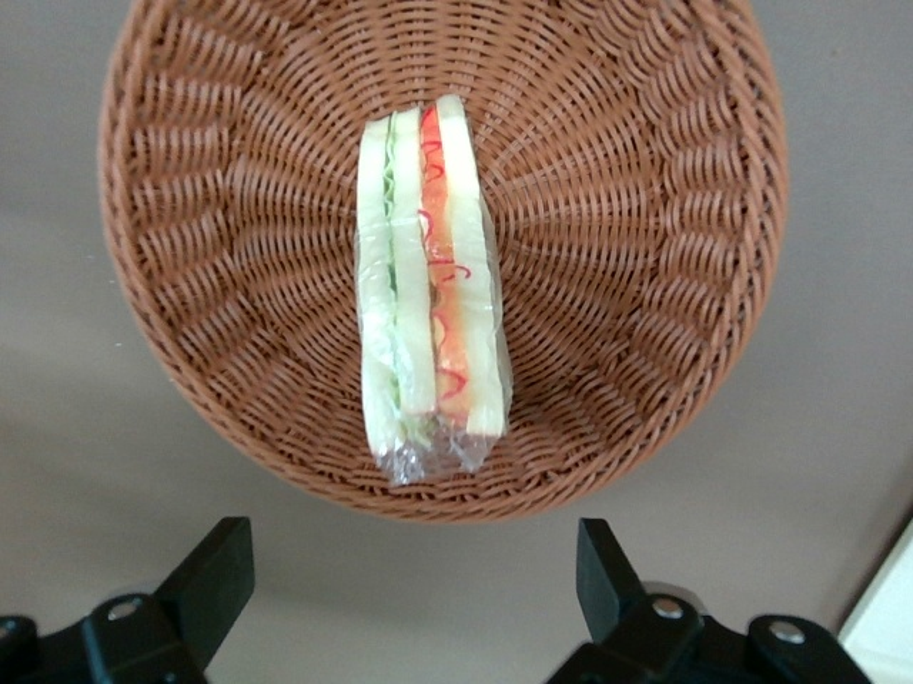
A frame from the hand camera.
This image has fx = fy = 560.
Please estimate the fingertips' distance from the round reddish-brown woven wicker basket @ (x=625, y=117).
201 millimeters
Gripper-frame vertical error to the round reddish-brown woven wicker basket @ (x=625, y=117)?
142 millimeters up
